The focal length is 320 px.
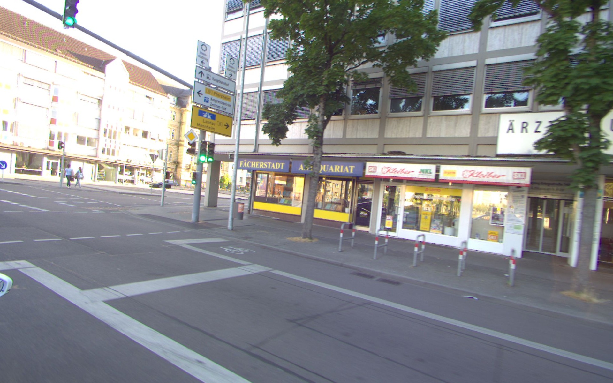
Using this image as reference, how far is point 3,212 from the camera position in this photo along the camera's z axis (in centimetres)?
997

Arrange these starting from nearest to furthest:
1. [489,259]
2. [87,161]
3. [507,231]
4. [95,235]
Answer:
[95,235] < [489,259] < [507,231] < [87,161]

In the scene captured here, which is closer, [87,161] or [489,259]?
[489,259]

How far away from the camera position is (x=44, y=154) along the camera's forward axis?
143 feet

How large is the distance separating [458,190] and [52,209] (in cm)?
1562

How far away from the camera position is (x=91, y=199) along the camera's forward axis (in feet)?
57.8

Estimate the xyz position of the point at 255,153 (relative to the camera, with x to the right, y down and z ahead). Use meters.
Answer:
(-2.46, -2.11, 14.94)

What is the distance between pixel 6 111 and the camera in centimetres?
3946

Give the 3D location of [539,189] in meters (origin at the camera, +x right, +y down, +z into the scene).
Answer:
(9.16, -0.41, 12.45)

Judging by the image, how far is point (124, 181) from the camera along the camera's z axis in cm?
5227

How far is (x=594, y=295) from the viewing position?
678cm

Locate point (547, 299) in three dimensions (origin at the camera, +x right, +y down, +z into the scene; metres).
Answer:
(4.84, 1.92, 6.35)

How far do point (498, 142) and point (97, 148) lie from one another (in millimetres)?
56052

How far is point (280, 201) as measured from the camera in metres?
17.2

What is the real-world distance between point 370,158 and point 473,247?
4961 millimetres

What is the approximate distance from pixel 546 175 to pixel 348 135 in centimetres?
763

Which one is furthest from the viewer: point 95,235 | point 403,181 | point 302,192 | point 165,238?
point 302,192

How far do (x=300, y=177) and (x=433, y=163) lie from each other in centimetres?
674

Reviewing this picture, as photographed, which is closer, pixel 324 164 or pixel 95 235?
pixel 95 235

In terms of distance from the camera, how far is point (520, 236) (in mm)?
10928

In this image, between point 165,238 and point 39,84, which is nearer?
point 165,238

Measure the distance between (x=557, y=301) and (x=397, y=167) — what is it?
648 cm

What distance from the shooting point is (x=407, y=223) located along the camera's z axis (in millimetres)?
14988
